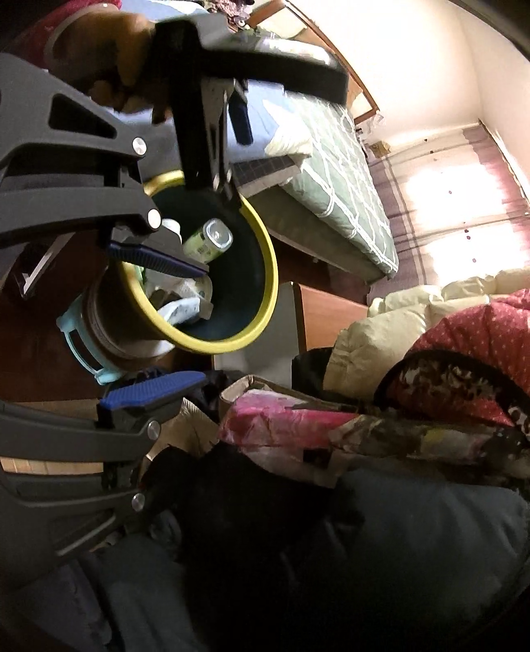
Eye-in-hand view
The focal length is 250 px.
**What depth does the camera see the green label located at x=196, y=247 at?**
Approximately 34.7 centimetres

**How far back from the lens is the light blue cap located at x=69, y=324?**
Approximately 53.4 centimetres

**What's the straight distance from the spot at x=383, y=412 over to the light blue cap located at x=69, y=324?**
Approximately 72.7 centimetres

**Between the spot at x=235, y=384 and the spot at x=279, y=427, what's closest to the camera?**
The spot at x=279, y=427

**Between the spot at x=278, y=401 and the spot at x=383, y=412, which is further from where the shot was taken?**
The spot at x=278, y=401

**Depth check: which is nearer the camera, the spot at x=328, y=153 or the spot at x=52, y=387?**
The spot at x=52, y=387

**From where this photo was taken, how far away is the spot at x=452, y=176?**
Approximately 206.0 centimetres

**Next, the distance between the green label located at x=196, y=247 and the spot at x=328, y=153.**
Approximately 126.4 centimetres

